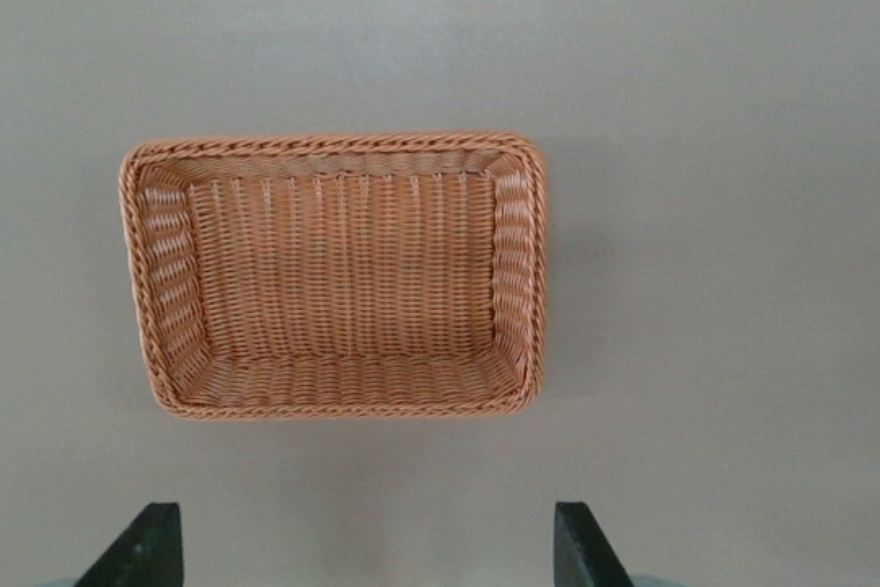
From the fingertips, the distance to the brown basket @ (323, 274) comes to 43.1 cm.
